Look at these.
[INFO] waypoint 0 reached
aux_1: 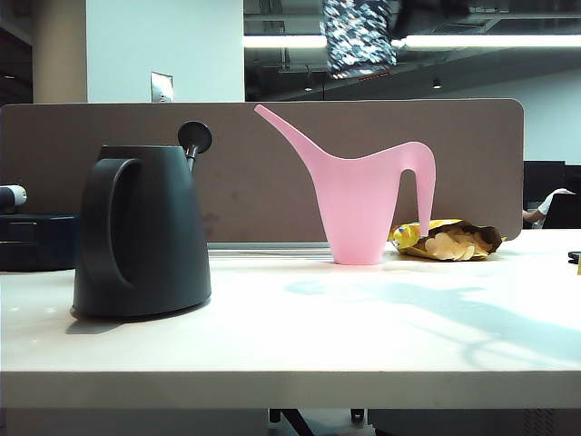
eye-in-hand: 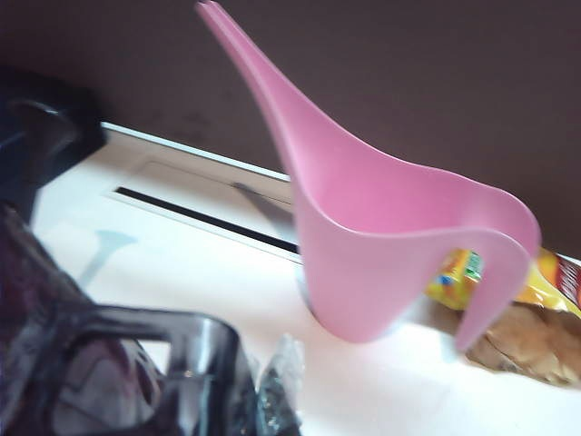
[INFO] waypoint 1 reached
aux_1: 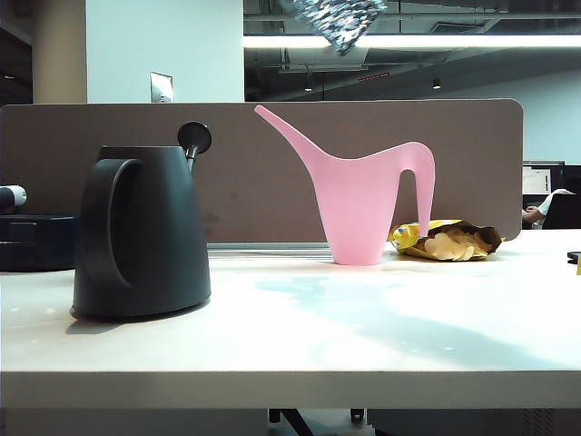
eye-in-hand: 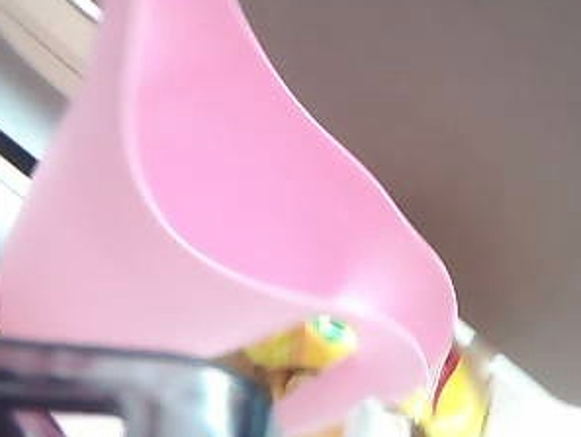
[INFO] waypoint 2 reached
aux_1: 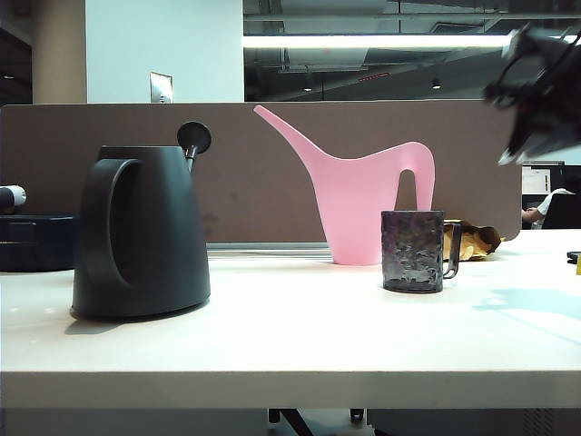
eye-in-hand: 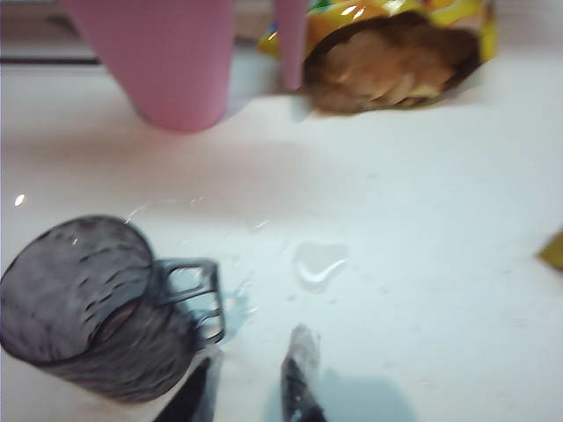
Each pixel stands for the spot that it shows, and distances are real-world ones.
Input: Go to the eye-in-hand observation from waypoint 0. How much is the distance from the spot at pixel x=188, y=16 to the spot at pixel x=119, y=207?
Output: Around 11.0 inches.
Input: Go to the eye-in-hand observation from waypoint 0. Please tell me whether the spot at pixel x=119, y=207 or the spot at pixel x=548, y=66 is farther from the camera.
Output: The spot at pixel x=119, y=207.
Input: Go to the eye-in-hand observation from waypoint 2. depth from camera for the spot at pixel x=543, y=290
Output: Around 10.7 inches.
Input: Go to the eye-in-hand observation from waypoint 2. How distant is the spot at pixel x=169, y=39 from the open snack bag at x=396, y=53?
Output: Around 8.2 inches.
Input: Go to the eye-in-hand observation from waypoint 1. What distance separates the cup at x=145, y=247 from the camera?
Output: Around 15.0 inches.
